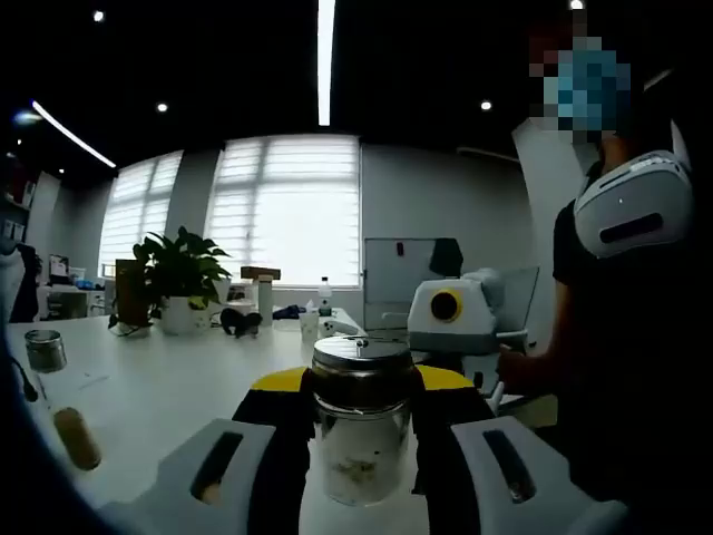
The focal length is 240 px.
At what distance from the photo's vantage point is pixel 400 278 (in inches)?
80.92

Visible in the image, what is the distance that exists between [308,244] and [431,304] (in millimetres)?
2207

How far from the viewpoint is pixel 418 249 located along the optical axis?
210.2 cm

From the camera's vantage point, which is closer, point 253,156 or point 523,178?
point 253,156

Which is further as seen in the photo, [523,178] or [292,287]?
[523,178]

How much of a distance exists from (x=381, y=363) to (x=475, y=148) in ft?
10.663

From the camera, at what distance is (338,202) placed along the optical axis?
236.5cm

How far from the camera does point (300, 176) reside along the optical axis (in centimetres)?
235.1

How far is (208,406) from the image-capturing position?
23.5 centimetres

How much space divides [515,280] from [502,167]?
2208 millimetres

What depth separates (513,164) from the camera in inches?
101.81

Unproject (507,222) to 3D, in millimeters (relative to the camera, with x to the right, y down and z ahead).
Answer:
(1764, -520, 2458)

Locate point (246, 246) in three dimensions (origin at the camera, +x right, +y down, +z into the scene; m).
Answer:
(-1.213, -0.185, 2.212)

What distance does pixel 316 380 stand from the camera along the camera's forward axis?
0.310 feet

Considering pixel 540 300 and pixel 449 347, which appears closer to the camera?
pixel 449 347

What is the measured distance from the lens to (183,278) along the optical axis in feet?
2.000

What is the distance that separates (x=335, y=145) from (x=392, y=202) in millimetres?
952

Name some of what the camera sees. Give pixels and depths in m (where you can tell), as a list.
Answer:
- white table (167,390)
- seasoning bottle (360,429): 0.083 m
